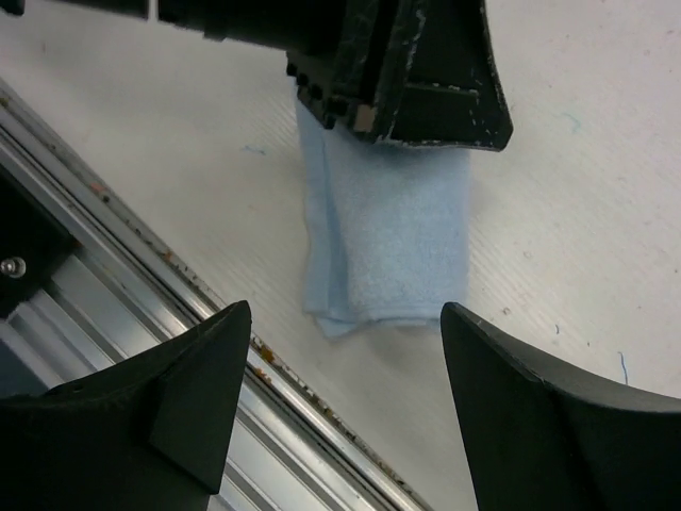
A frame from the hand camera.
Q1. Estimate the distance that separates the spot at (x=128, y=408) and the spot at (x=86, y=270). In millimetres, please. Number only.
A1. 240

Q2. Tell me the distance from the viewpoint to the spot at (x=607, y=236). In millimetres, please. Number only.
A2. 246

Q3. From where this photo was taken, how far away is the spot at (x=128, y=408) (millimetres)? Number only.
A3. 67

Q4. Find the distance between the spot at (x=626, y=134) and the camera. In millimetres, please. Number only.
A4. 248

